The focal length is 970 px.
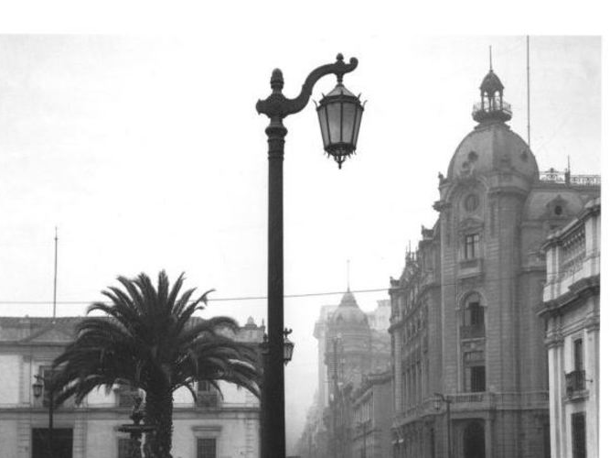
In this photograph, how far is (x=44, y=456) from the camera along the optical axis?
3725 cm

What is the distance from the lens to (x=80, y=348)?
2462 centimetres

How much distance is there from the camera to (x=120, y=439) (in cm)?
3871

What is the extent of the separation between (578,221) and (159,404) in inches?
461

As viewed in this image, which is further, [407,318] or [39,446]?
[407,318]

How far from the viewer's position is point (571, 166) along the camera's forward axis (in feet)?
68.6

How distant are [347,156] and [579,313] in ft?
59.5

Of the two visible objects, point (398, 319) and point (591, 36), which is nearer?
point (591, 36)

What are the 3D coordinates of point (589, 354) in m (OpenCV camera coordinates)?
(7.00, 3.09, 23.97)

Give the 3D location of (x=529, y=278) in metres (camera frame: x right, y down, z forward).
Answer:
(9.42, 2.09, 40.78)

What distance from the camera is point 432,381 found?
45443mm

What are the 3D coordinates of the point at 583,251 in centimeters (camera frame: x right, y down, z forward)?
(729, 59, 2545)

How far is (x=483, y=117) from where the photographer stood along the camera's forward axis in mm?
34195

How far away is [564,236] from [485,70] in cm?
763

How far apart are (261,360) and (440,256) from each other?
21.4 metres

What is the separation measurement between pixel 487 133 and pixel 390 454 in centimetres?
2524

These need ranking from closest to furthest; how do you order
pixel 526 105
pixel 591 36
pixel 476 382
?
pixel 591 36 < pixel 526 105 < pixel 476 382

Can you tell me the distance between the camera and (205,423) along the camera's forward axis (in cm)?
3951

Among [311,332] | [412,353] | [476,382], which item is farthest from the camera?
[412,353]

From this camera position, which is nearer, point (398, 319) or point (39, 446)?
point (39, 446)

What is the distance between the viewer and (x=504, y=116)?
30398mm

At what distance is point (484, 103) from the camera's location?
105ft

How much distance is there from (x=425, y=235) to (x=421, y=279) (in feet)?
12.2
